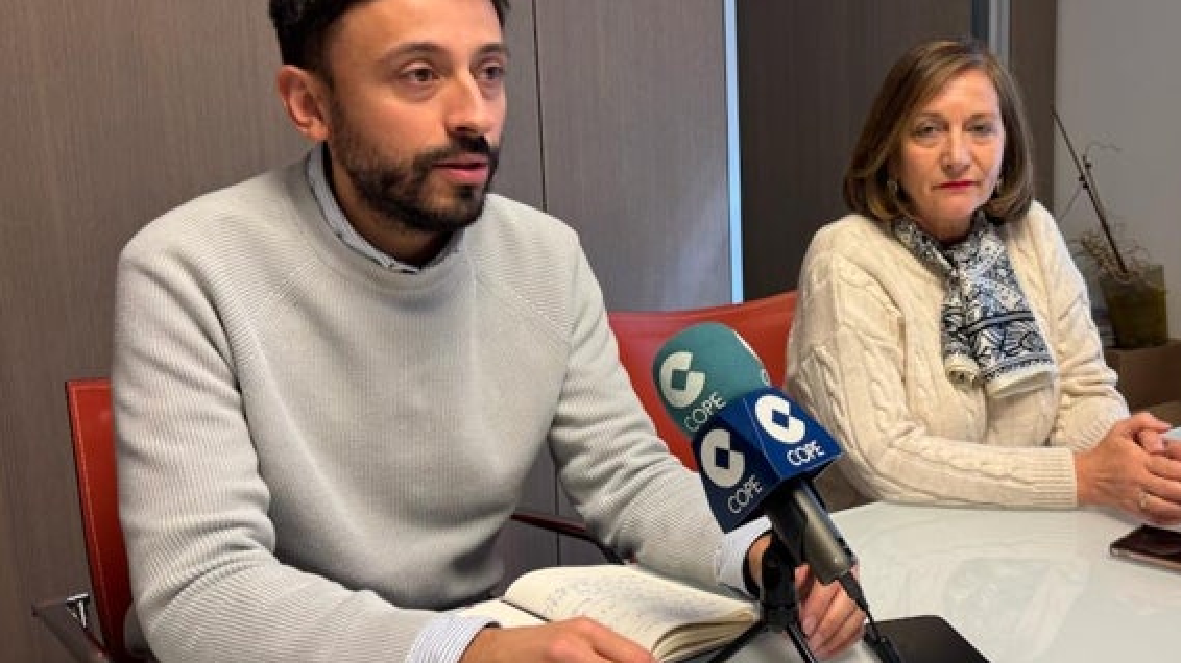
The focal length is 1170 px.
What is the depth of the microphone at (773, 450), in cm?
88.6
